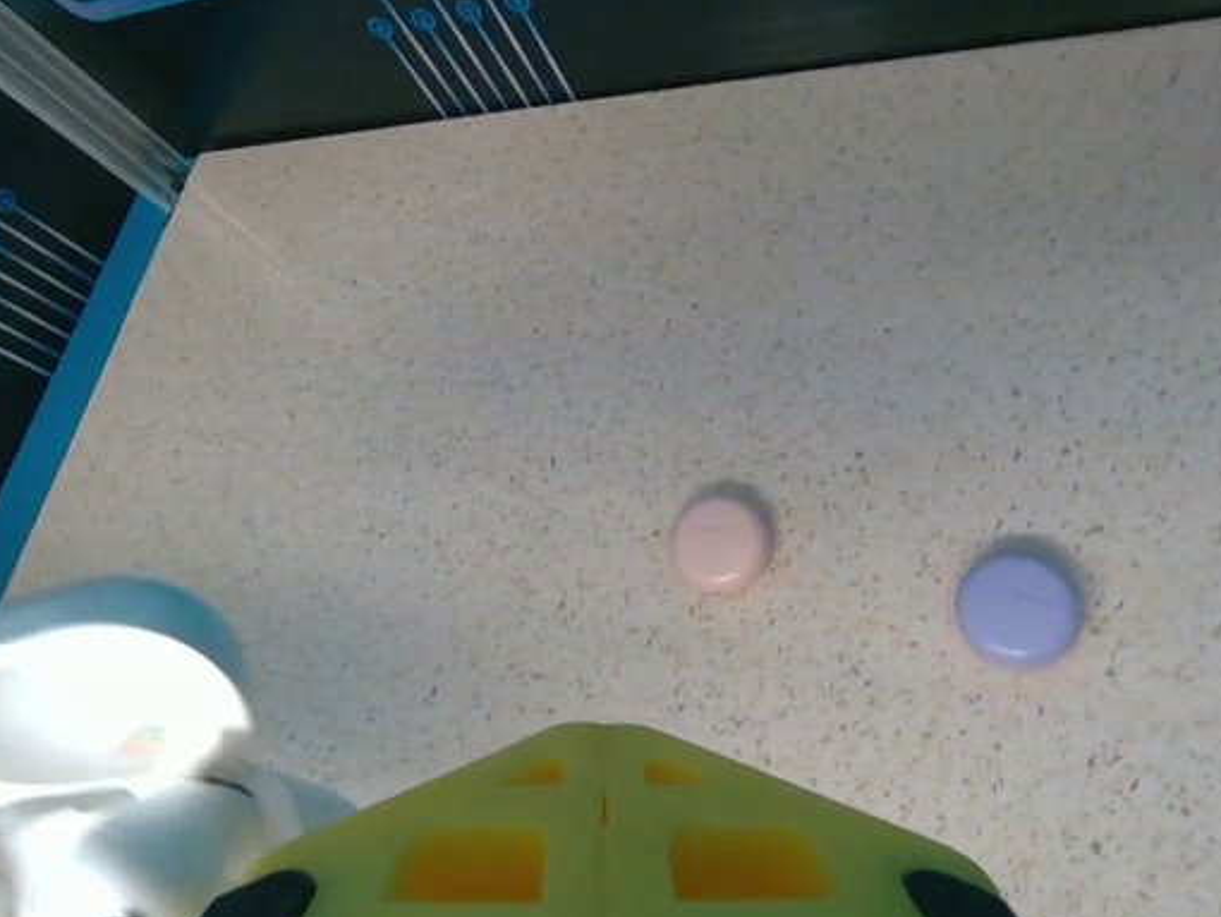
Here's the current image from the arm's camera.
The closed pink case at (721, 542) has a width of 4.8 cm.
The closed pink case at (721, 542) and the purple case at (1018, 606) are 13.4 cm apart.
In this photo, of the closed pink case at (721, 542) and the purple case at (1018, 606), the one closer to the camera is the purple case.
